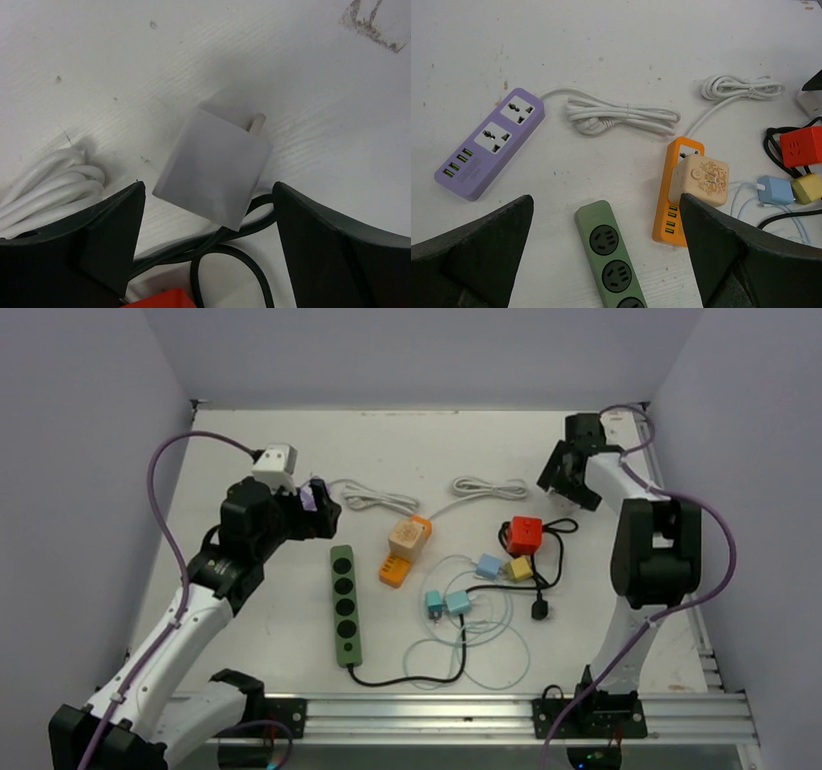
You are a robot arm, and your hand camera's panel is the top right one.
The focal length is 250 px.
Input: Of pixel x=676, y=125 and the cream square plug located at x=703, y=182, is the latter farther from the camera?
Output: Nope.
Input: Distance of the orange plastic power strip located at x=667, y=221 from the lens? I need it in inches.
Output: The camera is 13.2 inches from the orange plastic power strip located at x=667, y=221.
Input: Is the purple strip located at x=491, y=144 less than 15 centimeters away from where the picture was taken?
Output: Nope.
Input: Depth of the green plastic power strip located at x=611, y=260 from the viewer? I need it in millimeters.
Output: Around 303 millimeters.
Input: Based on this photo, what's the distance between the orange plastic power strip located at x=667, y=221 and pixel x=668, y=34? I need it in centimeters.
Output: Roughly 36.4 centimeters.
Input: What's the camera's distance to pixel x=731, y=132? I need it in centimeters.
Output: 44.8 centimeters or so.
